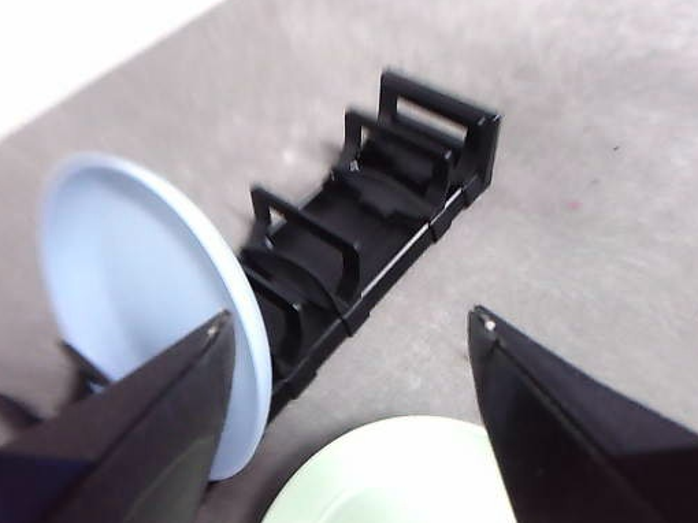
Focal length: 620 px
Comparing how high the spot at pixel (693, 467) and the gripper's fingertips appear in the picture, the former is lower.
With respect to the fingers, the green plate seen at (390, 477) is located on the right.
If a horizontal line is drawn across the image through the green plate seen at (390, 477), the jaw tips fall above it.
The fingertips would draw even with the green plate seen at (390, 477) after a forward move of 0.190 m.
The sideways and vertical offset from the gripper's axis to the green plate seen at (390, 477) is 0.023 m to the right and 0.225 m down.
